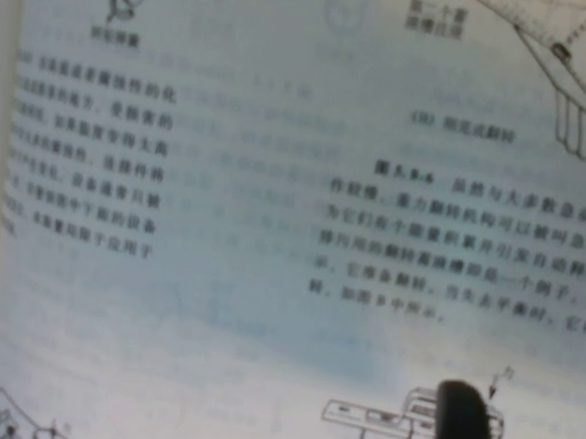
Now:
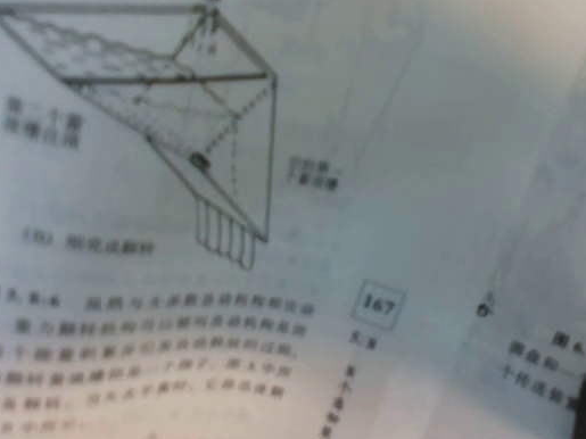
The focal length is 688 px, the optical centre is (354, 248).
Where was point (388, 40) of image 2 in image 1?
out of view
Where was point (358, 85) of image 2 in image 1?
out of view
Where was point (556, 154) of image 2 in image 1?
out of view
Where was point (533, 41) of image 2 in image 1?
out of view
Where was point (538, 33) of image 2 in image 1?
out of view
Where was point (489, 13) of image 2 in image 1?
out of view
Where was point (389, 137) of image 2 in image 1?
out of view
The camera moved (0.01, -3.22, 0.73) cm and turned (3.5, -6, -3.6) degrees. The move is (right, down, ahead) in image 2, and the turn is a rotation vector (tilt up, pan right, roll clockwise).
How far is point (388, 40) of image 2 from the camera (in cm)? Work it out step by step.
Match in image 1: out of view, so can't triangulate
Depth by eye ≈ 12.1 cm
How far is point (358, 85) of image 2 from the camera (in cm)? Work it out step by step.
Match in image 1: out of view, so can't triangulate
Depth by eye ≈ 12.4 cm
